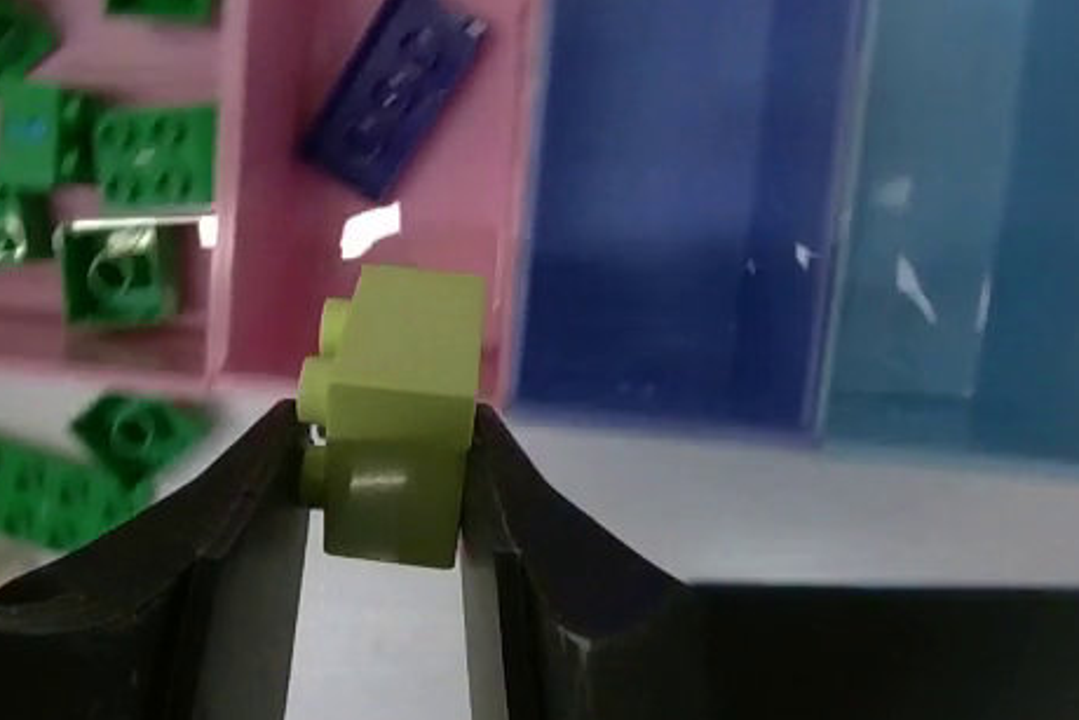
Measuring distance in pixels from the image's bottom edge, which of the yellow-green lego at pixel (395, 374) or the purple lego at pixel (416, 50) is closer?
the yellow-green lego
Scanning this photo from bottom to top, which of the yellow-green lego at pixel (395, 374) or the purple lego at pixel (416, 50) do you reach last?
the purple lego
